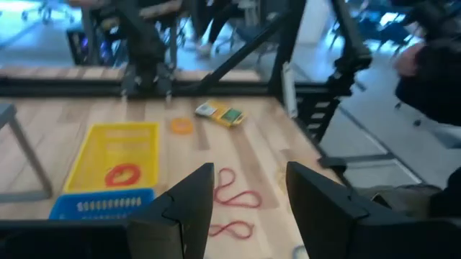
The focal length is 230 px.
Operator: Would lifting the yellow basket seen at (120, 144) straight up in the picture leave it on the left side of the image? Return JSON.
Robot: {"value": "yes"}
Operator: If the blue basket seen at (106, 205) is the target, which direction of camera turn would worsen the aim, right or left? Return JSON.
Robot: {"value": "right"}
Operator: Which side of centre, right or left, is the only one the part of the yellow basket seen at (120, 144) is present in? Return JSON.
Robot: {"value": "left"}
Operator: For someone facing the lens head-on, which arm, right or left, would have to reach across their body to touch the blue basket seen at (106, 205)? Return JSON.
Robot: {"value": "left"}
